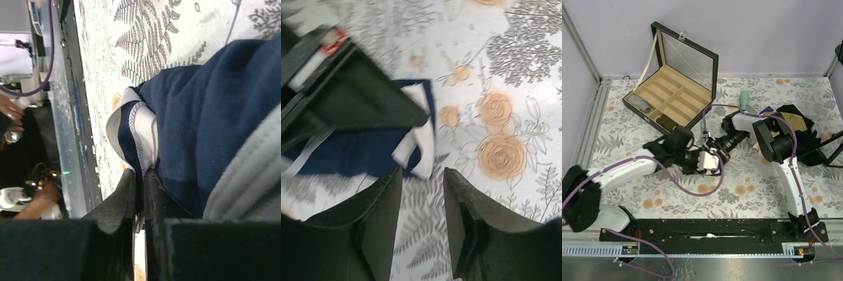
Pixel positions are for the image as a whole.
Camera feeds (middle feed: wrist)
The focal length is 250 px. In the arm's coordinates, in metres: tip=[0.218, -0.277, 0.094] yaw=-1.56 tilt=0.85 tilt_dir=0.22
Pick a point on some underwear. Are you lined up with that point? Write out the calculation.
Underwear: pixel (350, 151)
Spot straight below the gripper: (442, 159)
Offset right in the image ≈ -0.084 m
Offset up in the image ≈ 0.007 m
Image right, in the arm's axes = (cos(yaw), sin(yaw)) = (cos(-1.56), sin(-1.56)) = (0.011, -1.000)
Image up, in the arm's axes = (-sin(yaw), cos(yaw)) = (1.000, 0.011)
Move = offset right * image right + offset up * image up = -0.084 * (0.011, -1.000) + 0.007 * (1.000, 0.011) = (0.006, 0.084) m
New position = tip + move = (0.218, -0.277) + (0.006, 0.084) = (0.224, -0.193) m
Distance to move = sqrt(0.006^2 + 0.084^2) = 0.084 m
Lined up (within 0.02 m)? 0.084 >= 0.02, so no
